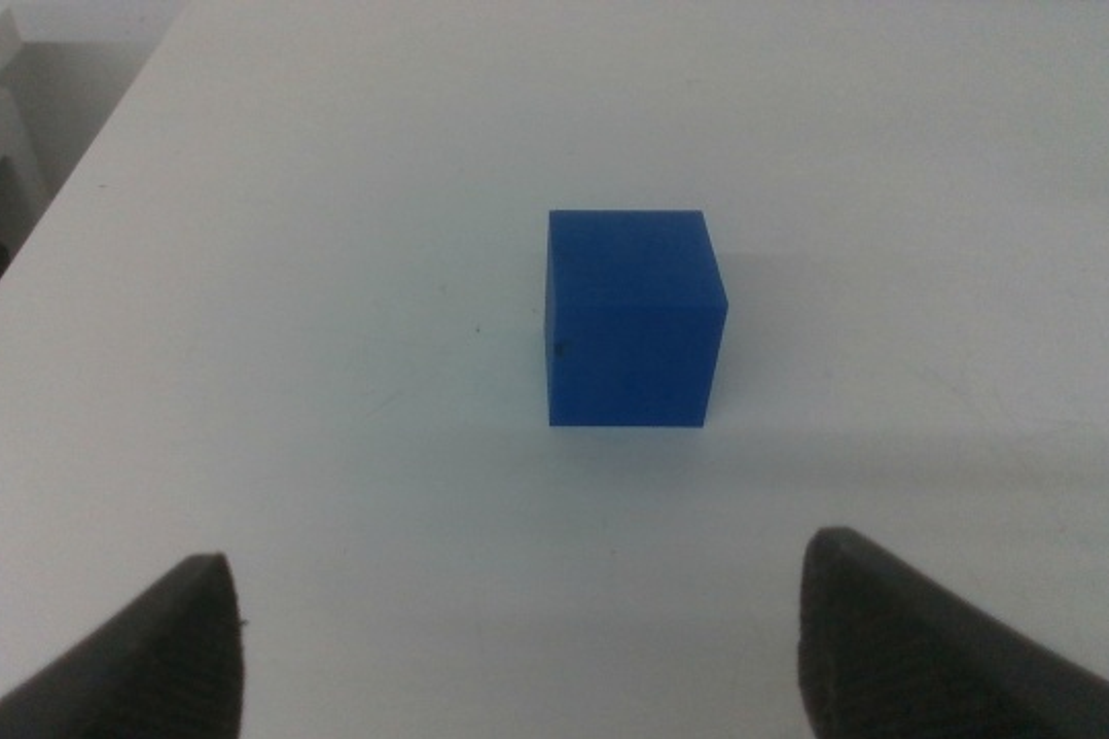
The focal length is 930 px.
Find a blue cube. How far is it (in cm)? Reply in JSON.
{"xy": [636, 297], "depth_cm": 25.7}
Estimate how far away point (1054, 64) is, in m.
0.480
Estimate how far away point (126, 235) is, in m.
0.371
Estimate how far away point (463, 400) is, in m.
0.301
